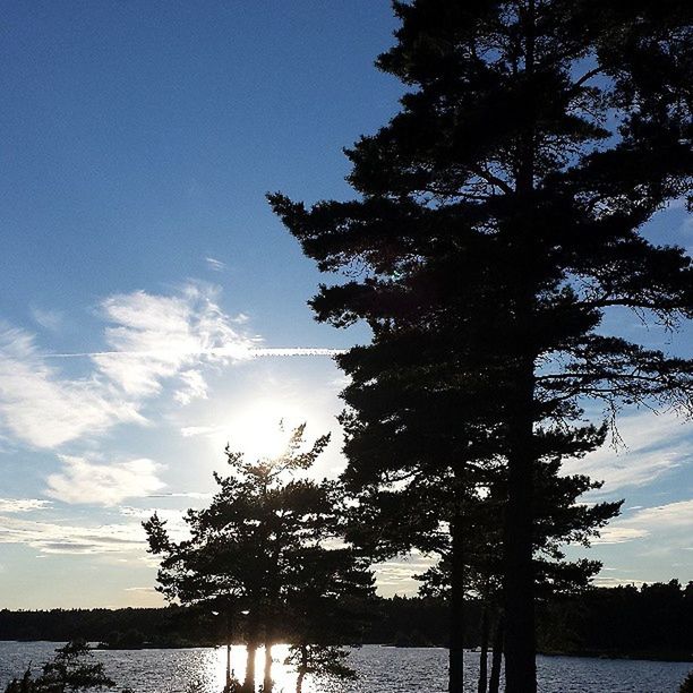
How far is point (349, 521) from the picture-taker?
25.5 m

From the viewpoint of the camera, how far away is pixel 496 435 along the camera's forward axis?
58.6ft

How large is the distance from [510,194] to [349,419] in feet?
40.7

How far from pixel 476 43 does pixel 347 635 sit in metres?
30.7

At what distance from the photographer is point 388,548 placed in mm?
25172

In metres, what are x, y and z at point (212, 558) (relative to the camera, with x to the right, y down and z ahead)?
(-6.18, 9.78, 34.16)

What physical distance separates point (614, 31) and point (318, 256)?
23.9 ft

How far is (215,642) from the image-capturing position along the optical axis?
143 feet

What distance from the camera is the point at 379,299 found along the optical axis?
15094mm

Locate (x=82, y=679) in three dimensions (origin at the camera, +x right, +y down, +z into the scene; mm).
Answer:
(-12493, 15757, 35031)

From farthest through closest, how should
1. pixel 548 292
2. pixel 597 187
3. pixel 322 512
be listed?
pixel 322 512 > pixel 548 292 > pixel 597 187

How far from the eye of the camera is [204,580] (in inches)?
1352

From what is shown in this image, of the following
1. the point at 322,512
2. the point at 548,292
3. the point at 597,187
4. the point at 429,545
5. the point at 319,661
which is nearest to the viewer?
the point at 597,187

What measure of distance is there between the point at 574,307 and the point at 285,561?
2265 cm

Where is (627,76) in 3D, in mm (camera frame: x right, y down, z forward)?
(5637, -5410, 14852)

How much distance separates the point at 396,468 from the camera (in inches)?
735

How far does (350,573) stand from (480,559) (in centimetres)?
1205

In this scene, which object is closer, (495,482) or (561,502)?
(495,482)

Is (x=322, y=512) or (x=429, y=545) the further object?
(x=322, y=512)

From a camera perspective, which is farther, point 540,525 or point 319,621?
point 319,621

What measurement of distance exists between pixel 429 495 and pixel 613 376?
8042 millimetres

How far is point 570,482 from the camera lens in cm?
2748

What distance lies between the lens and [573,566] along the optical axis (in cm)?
2961
